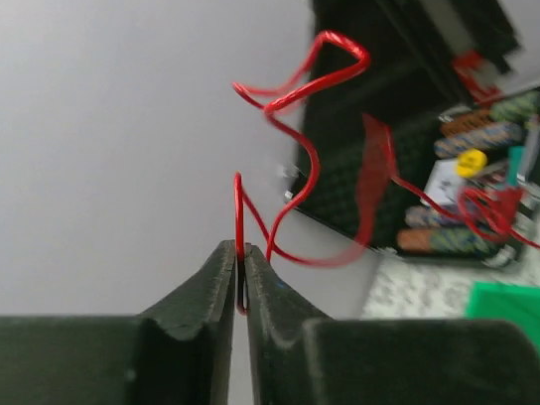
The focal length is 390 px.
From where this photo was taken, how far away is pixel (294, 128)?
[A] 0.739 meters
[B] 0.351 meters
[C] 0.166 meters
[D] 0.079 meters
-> A
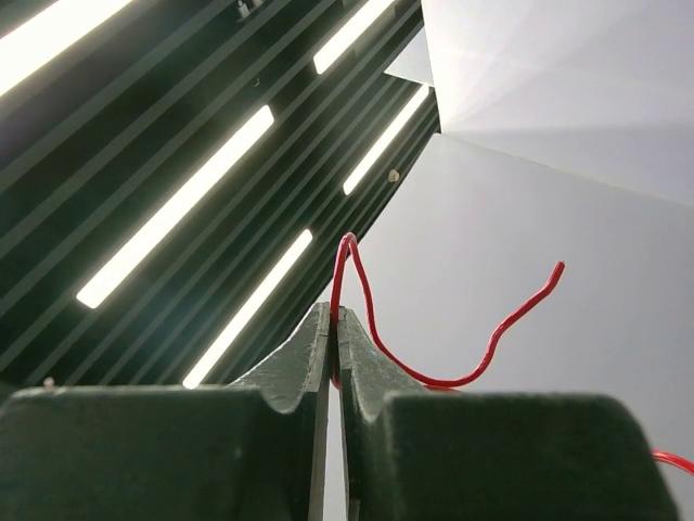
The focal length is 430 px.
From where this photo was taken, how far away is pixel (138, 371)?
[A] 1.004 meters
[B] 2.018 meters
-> B
